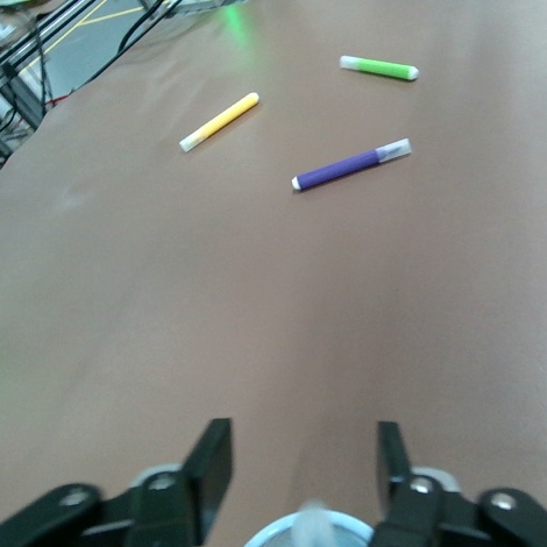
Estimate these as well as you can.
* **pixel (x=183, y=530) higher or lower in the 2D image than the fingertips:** Lower
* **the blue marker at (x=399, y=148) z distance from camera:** 481 millimeters
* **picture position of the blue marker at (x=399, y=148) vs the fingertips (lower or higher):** Higher
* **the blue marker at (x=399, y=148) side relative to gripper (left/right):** Right
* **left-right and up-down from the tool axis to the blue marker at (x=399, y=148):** Right 81 millimeters, up 164 millimeters
